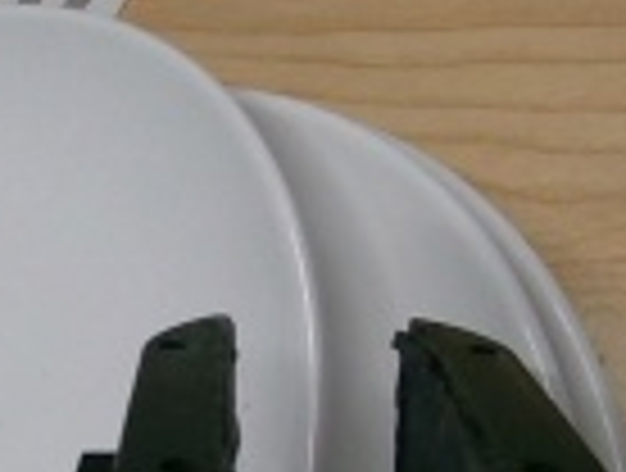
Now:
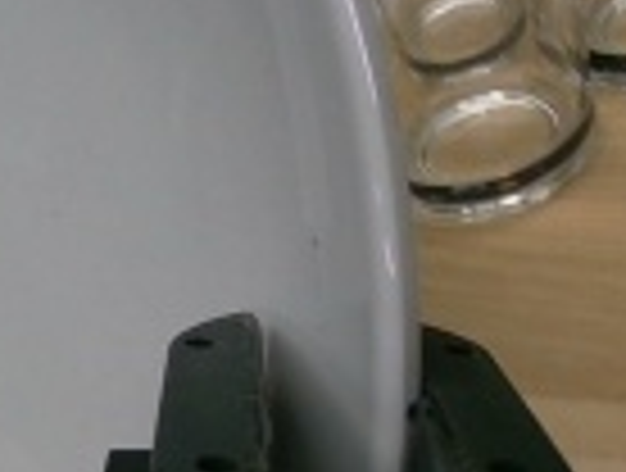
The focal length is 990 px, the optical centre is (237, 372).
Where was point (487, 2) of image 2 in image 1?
out of view
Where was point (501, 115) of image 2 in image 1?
out of view
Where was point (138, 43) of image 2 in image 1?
out of view
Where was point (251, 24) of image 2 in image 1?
out of view
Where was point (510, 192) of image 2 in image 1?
out of view
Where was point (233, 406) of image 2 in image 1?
on the gripper
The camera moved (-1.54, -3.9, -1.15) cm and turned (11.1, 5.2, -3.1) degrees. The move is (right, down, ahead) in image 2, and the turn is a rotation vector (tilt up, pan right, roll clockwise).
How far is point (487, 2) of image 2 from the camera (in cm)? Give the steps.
Match in image 1: out of view, so can't triangulate
Depth ≈ 21.2 cm
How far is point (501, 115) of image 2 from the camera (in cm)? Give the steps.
Match in image 1: out of view, so can't triangulate
Depth ≈ 23.2 cm
